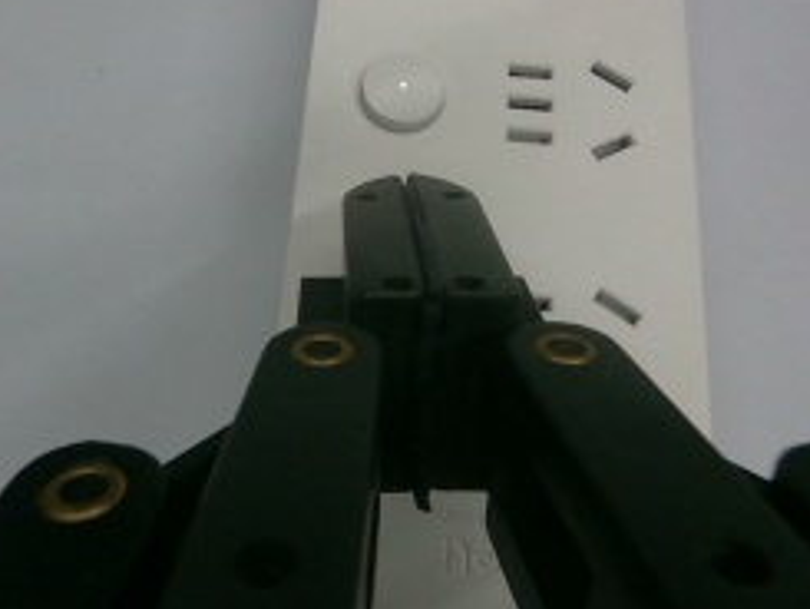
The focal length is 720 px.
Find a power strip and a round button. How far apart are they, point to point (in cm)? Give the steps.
Power strip: pixel (500, 71), depth ~ 12.9 cm
Round button: pixel (405, 91), depth ~ 12.6 cm
Offset across the image ~ 1.8 cm
Depth offset = 12.9 - 12.6 = 0.3 cm
Total distance = sqrt(offset across the image**2 + depth offset**2) = sqrt(1.8**2 + 0.3**2) = 1.8 cm
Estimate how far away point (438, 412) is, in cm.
8.4
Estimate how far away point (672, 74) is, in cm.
12.9
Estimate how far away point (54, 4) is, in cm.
16.6
